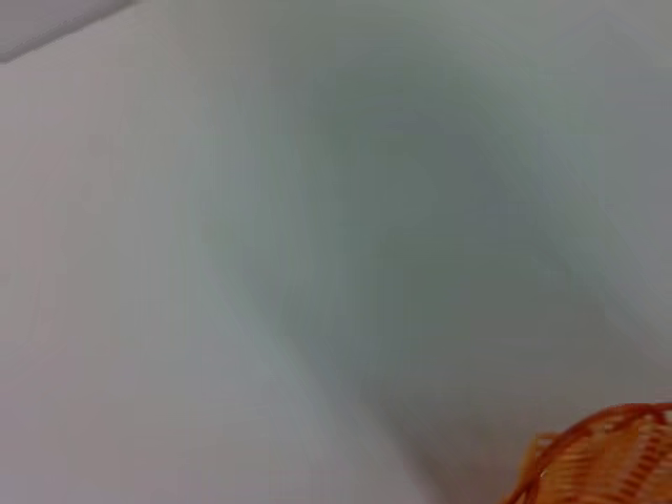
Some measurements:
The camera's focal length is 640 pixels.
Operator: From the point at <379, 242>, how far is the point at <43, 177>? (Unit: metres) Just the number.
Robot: 0.144
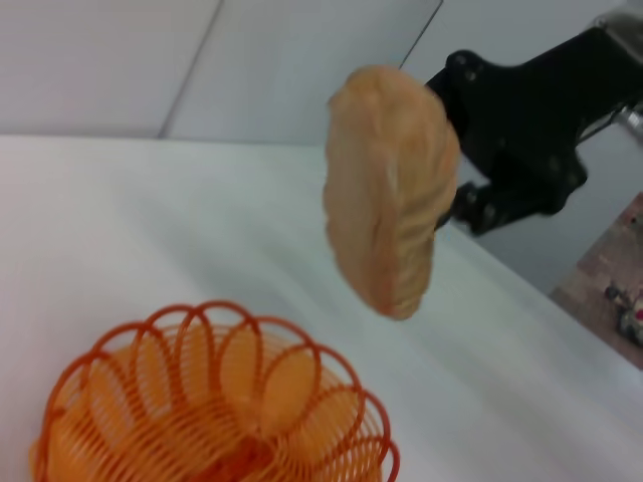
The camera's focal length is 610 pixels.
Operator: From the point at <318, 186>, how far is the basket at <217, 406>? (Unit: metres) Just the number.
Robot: 0.417
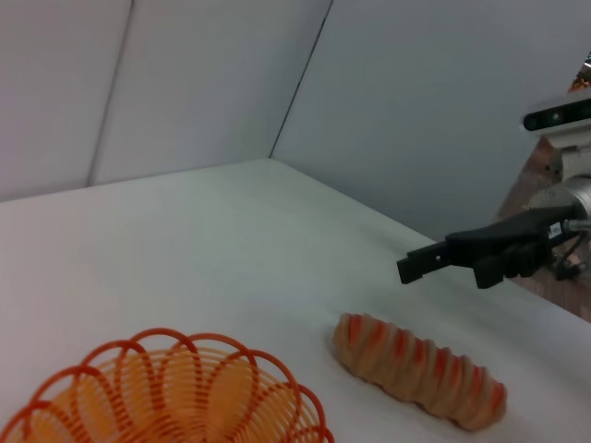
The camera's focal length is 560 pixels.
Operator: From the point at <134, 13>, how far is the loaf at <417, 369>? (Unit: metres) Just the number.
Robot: 0.379
